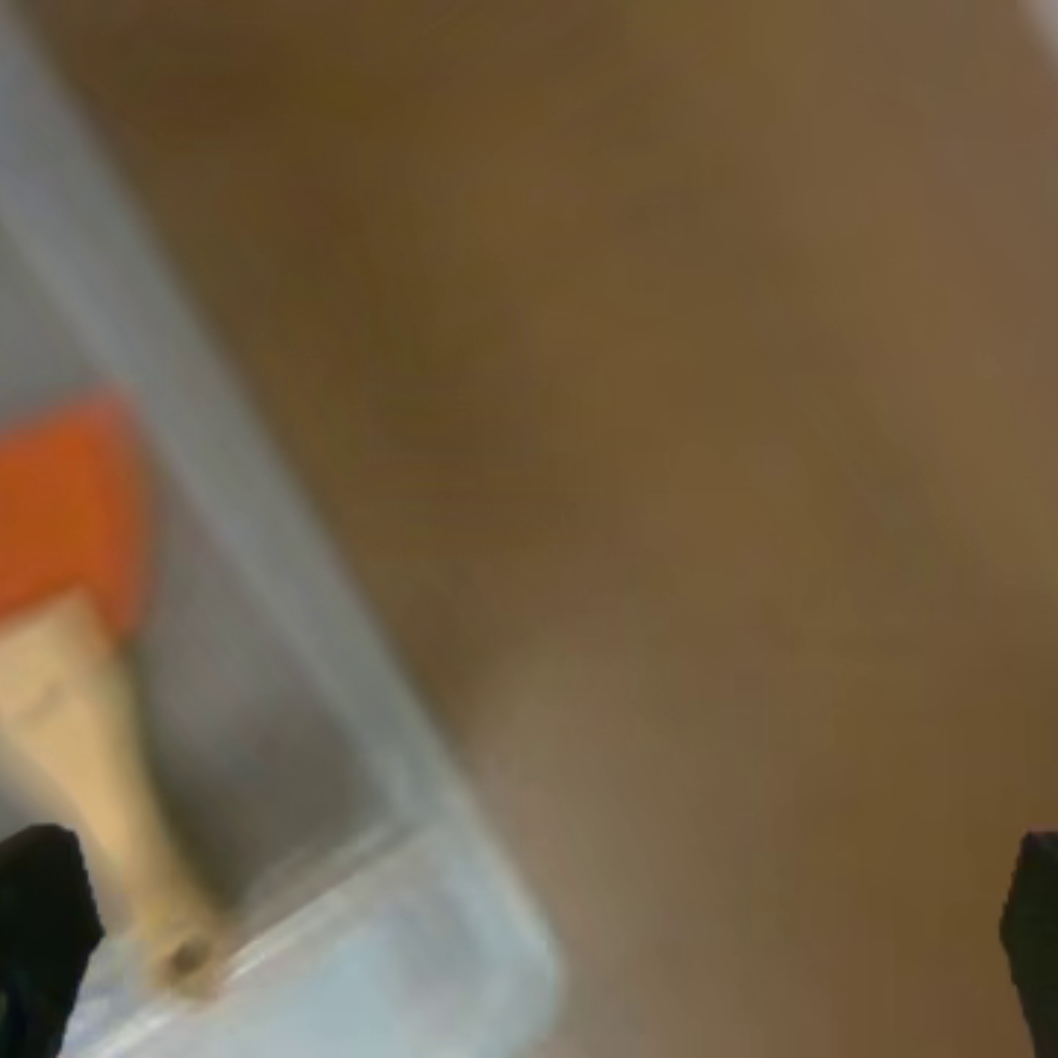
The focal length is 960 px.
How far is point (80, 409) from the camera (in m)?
0.27
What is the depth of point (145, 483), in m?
0.28
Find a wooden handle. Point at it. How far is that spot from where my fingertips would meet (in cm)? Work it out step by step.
Where the fingertips would meet: pixel (536, 876), depth ≈ 9.5 cm
Wooden handle: pixel (39, 680), depth ≈ 27.8 cm
Ahead = object depth - fingertip depth = 27.8 - 9.5 = 18.3 cm
Right of the fingertips ≈ -14.6 cm
Down from the fingertips ≈ 1.0 cm
Straight-line distance = sqrt(ahead^2 + right^2 + down^2) = sqrt(18.3^2 + (-14.6)^2 + 1.0^2) = 23.4 cm
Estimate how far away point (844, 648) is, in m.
0.34
